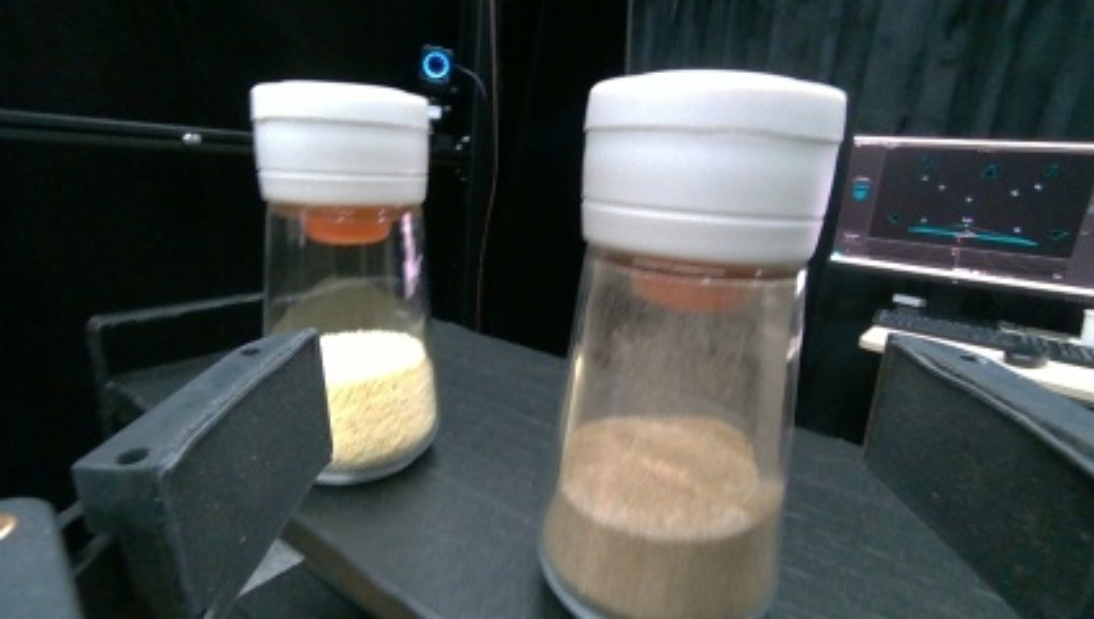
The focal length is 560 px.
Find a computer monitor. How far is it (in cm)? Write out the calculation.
Location: (966, 212)
Edges: (961, 282), (982, 139)
Size in the image = √((982 − 961)² + (282 − 139)²) = 145 px
Real size ≈ 44.6 cm
Distance from the camera = focal length × real size / size in the image = 560 × 44.6 / 145 = 172.2 cm
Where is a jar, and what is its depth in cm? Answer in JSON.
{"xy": [339, 132], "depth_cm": 16.6}
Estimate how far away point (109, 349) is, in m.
0.258
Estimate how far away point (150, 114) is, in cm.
86.3
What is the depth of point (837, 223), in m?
2.004
